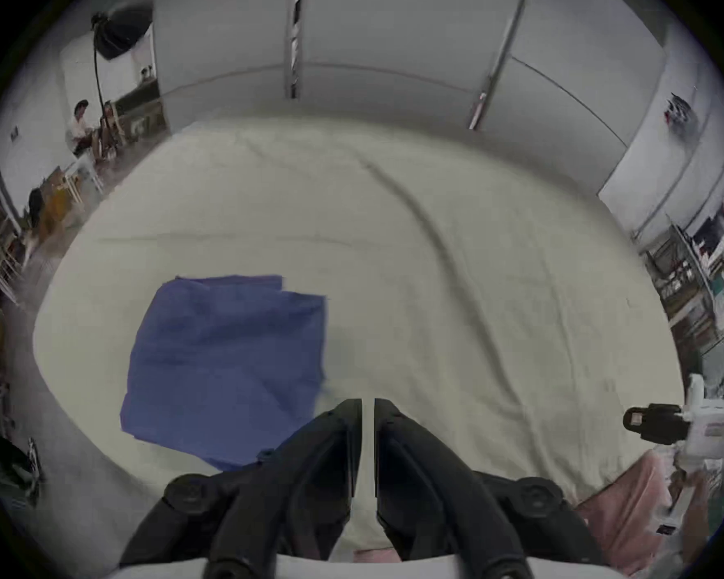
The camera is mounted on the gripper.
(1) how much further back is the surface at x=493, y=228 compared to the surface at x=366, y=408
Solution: about 16.9 cm
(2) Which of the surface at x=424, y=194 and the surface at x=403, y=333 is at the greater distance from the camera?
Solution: the surface at x=424, y=194
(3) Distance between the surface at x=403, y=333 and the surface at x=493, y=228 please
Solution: about 28.3 cm
